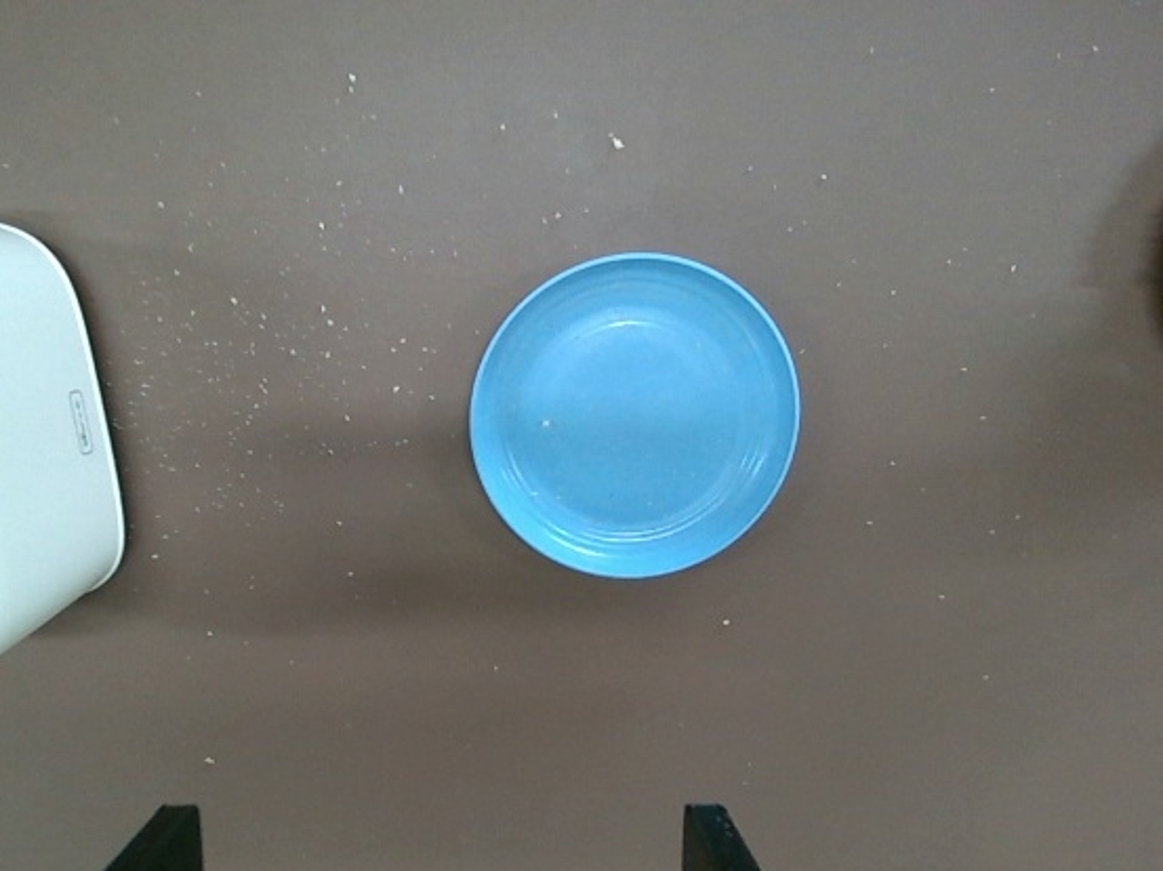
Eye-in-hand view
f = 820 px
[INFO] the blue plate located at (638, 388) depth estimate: 19.7 inches
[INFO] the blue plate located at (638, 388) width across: 7.7 inches
